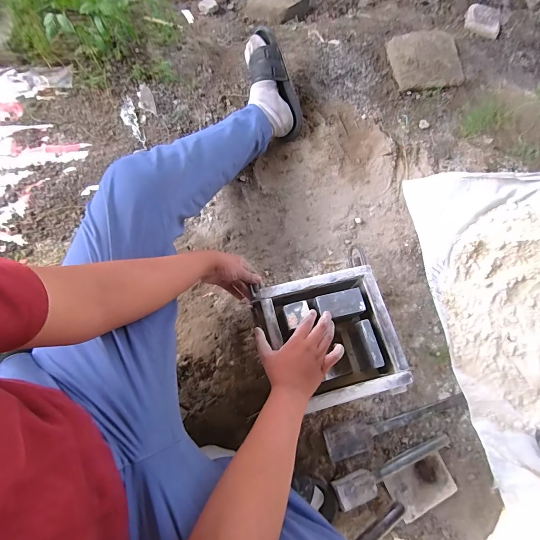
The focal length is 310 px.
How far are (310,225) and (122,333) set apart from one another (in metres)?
0.54

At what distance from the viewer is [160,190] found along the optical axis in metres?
0.56

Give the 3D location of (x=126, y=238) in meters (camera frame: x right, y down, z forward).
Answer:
(-0.231, -0.051, 0.506)

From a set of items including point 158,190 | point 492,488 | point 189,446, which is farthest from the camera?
point 492,488

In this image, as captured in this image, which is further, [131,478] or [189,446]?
[189,446]

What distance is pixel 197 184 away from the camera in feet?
2.09

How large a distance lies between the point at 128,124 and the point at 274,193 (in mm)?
440

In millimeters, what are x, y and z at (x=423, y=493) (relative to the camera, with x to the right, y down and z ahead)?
(310, 450, 633)

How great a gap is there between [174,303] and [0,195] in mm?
630

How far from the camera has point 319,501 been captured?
0.59 m

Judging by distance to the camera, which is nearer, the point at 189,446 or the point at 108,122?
the point at 189,446

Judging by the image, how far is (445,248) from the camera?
2.569ft

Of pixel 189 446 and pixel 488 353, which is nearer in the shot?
pixel 189 446

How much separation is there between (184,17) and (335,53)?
2.399 feet

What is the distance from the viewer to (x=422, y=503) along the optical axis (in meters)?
0.63

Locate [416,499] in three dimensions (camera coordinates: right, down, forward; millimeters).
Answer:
(293, 459, 628)

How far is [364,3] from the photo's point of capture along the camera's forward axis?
1.32 meters

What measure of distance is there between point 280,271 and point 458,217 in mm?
475

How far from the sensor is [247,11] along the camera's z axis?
4.249 feet

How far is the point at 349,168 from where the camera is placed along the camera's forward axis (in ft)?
2.93

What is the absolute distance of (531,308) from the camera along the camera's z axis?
0.76 m

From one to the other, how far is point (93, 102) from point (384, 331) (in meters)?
0.96

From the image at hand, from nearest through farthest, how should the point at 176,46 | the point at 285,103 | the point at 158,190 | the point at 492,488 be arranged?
the point at 158,190 → the point at 492,488 → the point at 285,103 → the point at 176,46
